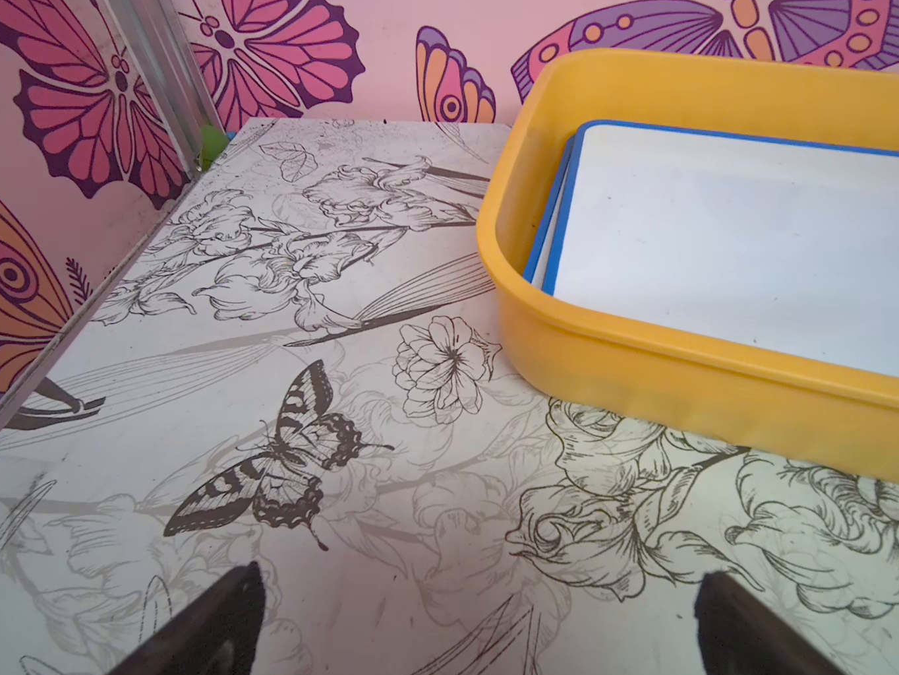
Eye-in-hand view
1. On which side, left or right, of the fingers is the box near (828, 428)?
right
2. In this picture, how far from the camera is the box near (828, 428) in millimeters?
approximately 159 mm
